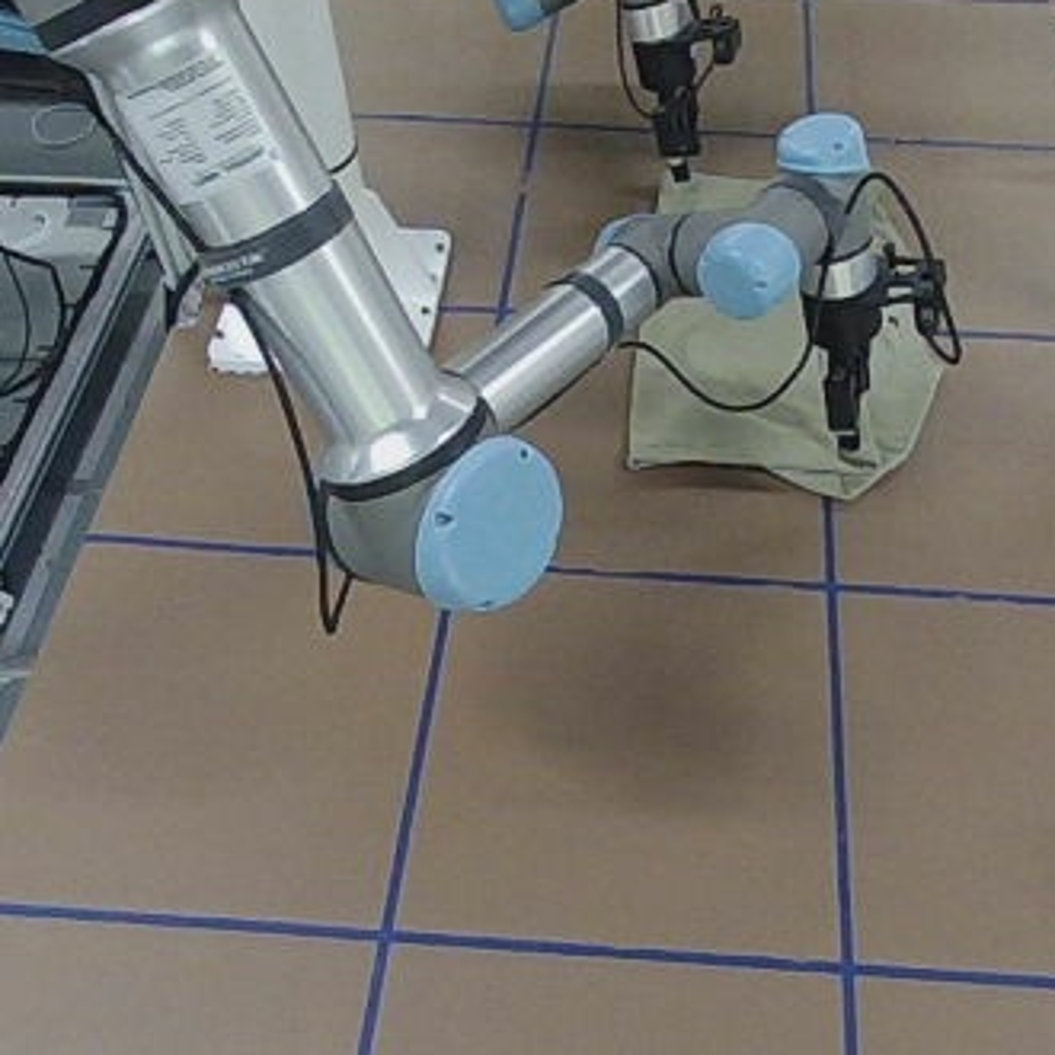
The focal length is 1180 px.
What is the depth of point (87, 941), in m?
1.026
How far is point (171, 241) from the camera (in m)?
1.390
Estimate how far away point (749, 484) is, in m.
1.319
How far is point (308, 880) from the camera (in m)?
1.054
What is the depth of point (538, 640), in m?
1.199
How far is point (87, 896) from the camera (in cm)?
104.3
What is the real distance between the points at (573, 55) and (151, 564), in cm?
107.7
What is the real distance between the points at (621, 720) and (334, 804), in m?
0.282
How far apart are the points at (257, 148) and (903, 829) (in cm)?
78.5
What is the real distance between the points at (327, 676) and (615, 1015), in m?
0.436
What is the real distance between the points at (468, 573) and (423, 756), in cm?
41.4
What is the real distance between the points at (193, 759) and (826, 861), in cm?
60.0
